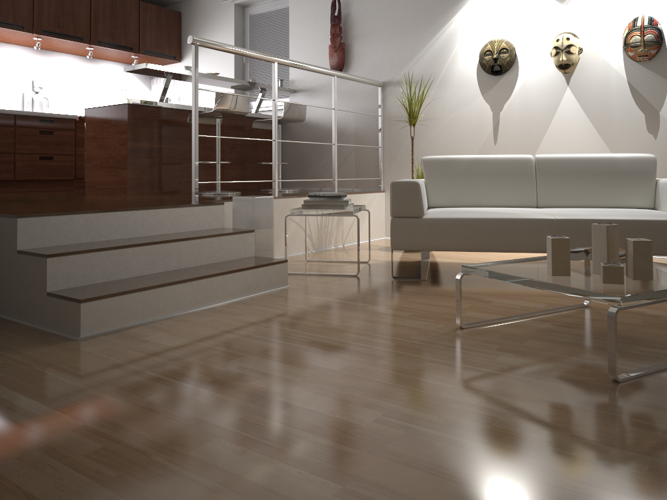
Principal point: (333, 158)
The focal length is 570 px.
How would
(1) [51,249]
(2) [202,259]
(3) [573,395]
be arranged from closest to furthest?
1. (3) [573,395]
2. (1) [51,249]
3. (2) [202,259]

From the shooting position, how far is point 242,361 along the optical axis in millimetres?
1894

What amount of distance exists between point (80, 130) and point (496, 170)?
4488mm

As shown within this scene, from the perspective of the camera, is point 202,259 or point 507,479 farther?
point 202,259

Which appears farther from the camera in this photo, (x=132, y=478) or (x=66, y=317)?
(x=66, y=317)

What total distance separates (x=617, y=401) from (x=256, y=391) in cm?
100

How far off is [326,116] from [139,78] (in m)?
2.99

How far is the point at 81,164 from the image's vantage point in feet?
20.1

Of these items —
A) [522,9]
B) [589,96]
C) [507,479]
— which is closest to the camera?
[507,479]

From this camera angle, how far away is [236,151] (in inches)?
222

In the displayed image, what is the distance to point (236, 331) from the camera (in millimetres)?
2263

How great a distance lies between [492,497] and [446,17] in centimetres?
449

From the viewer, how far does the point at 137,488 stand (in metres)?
1.13

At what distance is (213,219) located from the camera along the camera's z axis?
3361 millimetres

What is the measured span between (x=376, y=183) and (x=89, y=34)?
139 inches

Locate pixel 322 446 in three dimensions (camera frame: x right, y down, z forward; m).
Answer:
(-0.02, 0.66, 1.31)

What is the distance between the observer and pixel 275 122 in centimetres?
422

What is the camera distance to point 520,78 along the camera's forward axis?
15.4ft

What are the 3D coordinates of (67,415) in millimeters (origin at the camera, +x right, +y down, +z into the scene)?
(-690, 666, 1478)

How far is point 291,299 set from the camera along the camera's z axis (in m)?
2.83

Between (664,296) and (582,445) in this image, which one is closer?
(582,445)

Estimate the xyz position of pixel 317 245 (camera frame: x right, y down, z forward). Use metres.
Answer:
(-0.13, 0.69, 4.58)

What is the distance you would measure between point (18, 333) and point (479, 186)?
269 cm
